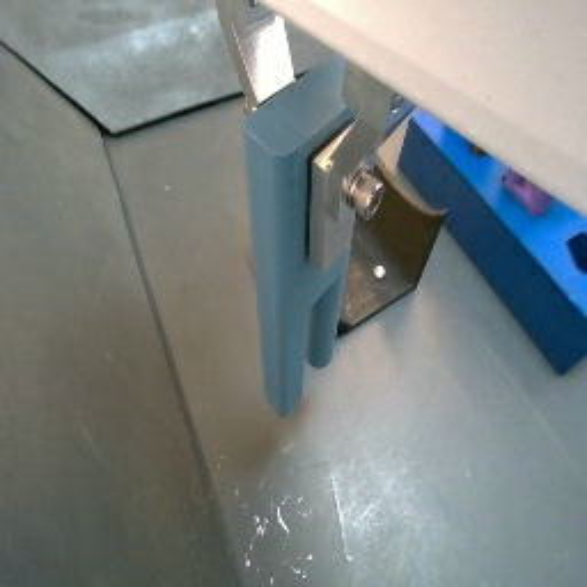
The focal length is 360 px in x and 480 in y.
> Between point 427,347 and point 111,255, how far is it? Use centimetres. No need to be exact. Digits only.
28
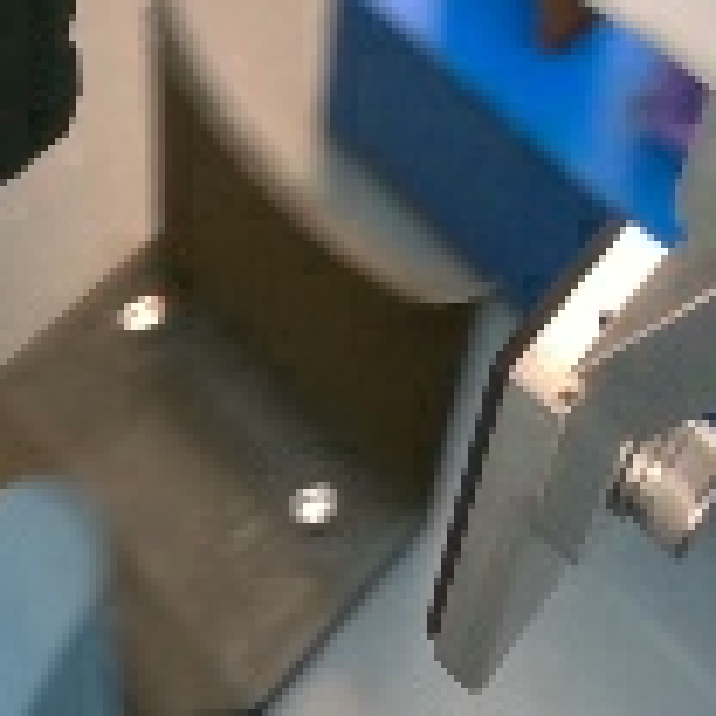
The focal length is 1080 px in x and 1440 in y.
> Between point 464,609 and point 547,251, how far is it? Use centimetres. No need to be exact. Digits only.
23
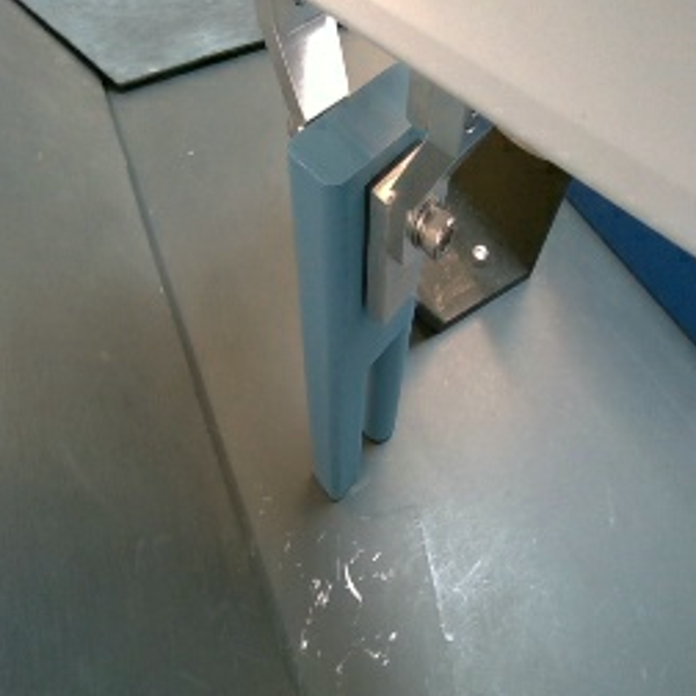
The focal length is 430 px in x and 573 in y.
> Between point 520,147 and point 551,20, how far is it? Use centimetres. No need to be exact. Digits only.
22
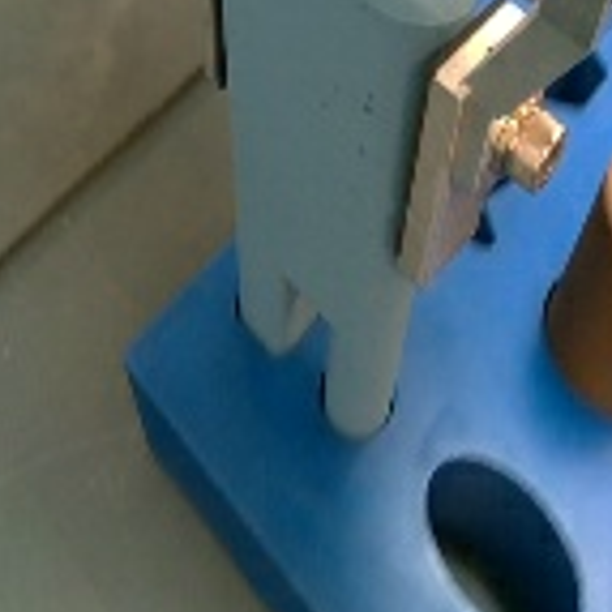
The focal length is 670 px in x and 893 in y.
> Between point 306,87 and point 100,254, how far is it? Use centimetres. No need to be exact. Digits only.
18
